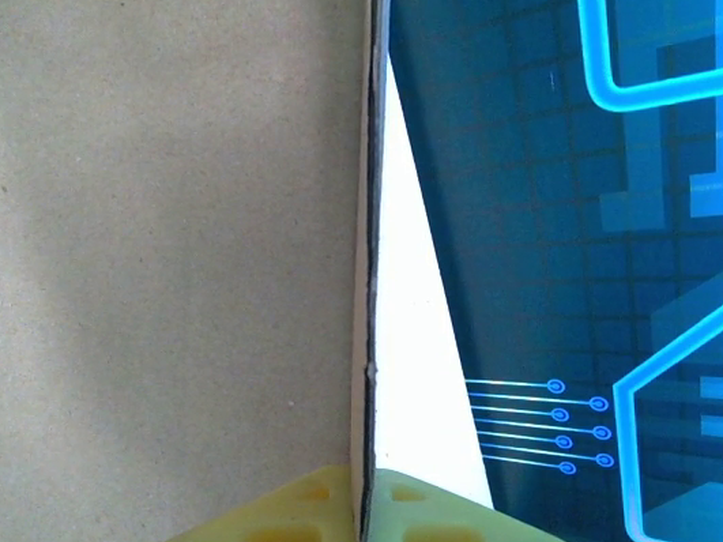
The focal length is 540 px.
### Please verify whether the lens is less than 31 cm from the spot at (x=651, y=225).
No.

### Say which is more distant from the camera: the cardboard panel located at (x=134, y=236) or the spot at (x=478, y=327).
spot at (x=478, y=327)

### Which is further into the scene, the spot at (x=560, y=120) or the spot at (x=595, y=511)?
spot at (x=595, y=511)

